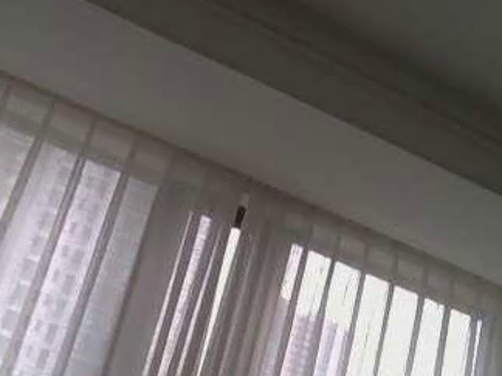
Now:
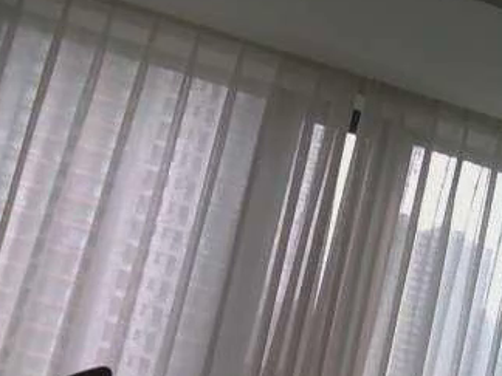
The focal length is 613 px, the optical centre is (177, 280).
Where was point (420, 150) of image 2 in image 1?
[298, 249]
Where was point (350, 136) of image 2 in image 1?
[235, 230]
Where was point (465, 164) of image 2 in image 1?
[338, 265]
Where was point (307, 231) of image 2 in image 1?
[189, 319]
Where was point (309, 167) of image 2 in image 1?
[194, 257]
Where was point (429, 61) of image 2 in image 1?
[309, 170]
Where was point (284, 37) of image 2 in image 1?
[177, 133]
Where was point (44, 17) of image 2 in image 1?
out of view
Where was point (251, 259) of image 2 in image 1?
[133, 344]
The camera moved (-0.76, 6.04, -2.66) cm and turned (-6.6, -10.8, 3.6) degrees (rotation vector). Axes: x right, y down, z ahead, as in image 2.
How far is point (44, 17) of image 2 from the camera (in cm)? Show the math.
Same point in image 1: out of view, so can't triangulate
Estimated depth ≈ 253.4 cm
